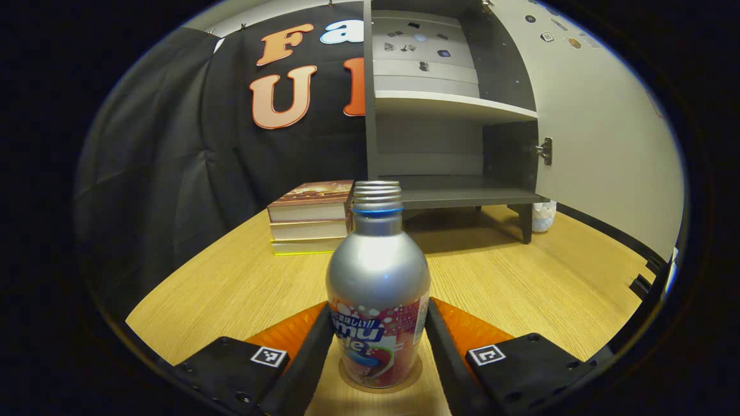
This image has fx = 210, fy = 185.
Q: Can you estimate how far the surface at <236, 309> is from the surface at <521, 206>?
A: Approx. 0.608 metres
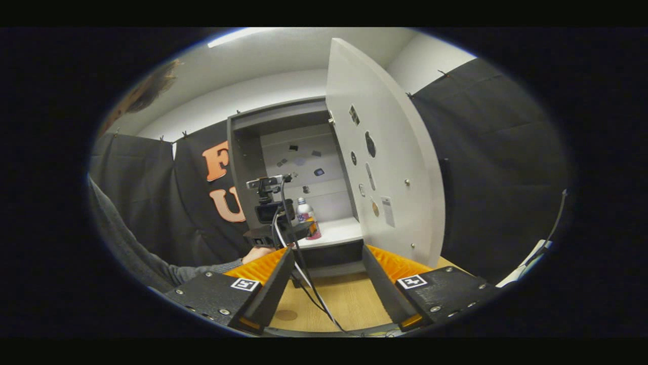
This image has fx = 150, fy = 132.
Q: Can you estimate how far the surface at <323, 245> is from the wooden table near <350, 299>?
A: Approx. 0.318 metres
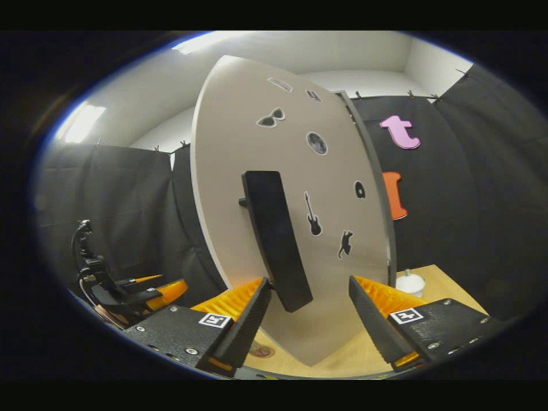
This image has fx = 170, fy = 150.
Q: Can you estimate how far the surface at <220, 105> is from the surface at <272, 180>?
A: Approx. 0.119 metres
